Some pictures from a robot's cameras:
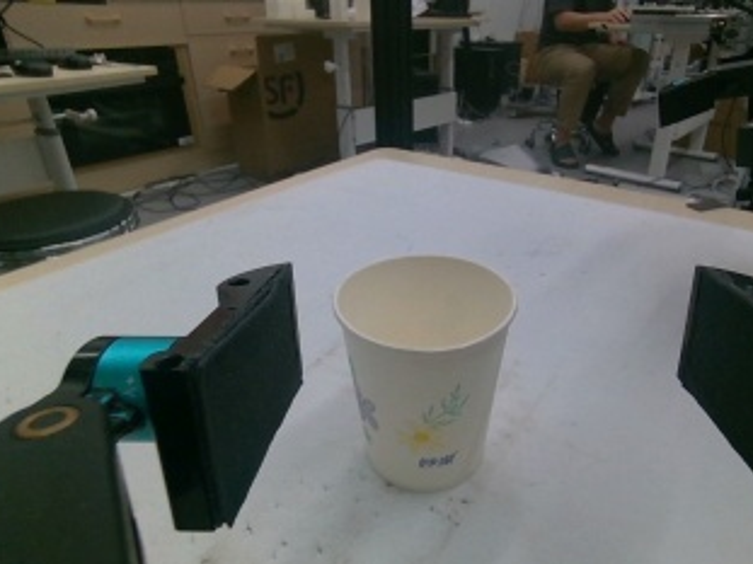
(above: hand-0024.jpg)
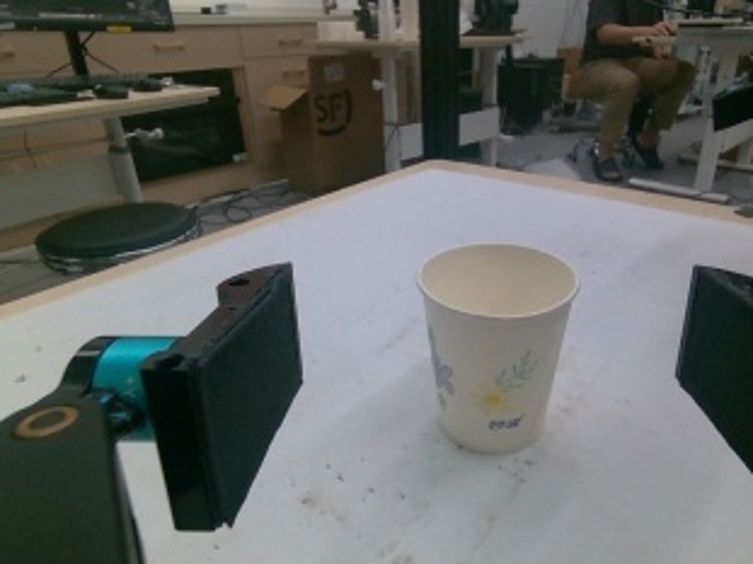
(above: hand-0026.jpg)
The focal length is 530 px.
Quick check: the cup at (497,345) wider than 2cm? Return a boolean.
true

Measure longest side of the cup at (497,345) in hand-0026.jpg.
10cm or so.

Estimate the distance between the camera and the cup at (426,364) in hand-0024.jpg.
Roughly 18cm from the viewpoint.

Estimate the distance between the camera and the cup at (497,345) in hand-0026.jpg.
21cm, roughly.

